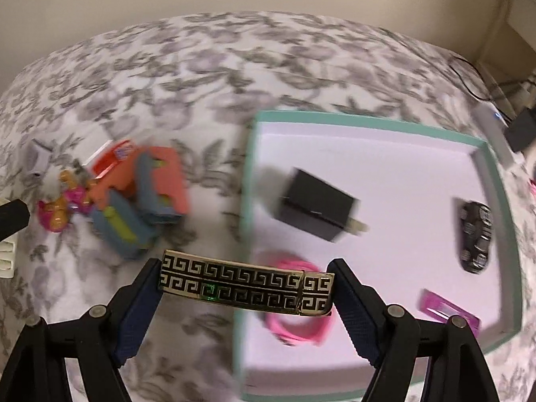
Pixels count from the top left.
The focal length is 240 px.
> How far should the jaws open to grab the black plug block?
My estimate is 0.05m.
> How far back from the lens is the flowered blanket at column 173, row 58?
About 0.31m from the camera.
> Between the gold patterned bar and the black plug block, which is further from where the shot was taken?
The black plug block is further.
